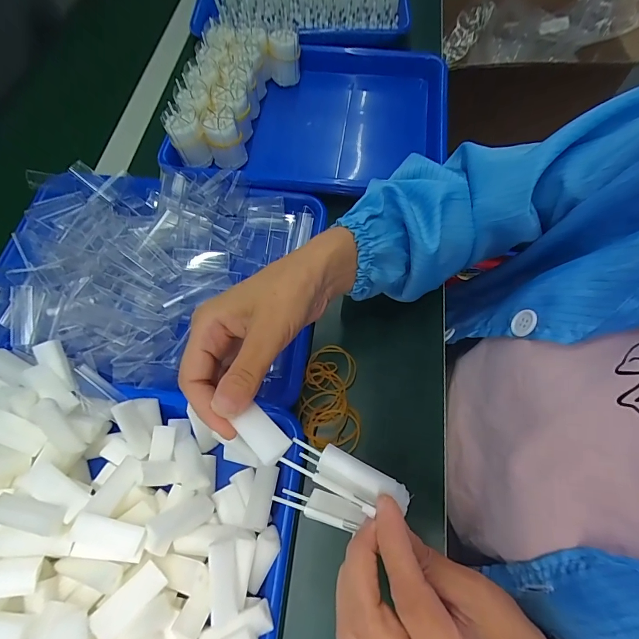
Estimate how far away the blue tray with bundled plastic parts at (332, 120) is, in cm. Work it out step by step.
Edges: (253, 120), (447, 120)
Actual size ≈ 24.2 cm
Size in pixels = 447 - 253 = 194 px
Focal length ≈ 370 px
Depth = focal length × actual size / size in pixels = 370 × 24.2 / 194 = 46.2 cm
